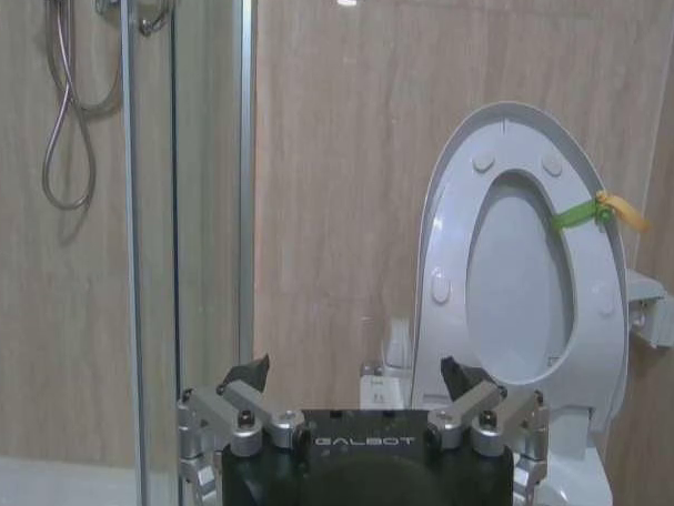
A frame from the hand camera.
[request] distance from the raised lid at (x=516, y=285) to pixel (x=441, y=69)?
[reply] 476 millimetres
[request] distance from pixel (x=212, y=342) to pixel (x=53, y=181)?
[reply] 586 millimetres
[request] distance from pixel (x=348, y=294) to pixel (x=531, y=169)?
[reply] 522 millimetres
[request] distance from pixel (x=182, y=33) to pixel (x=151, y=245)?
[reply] 284 millimetres
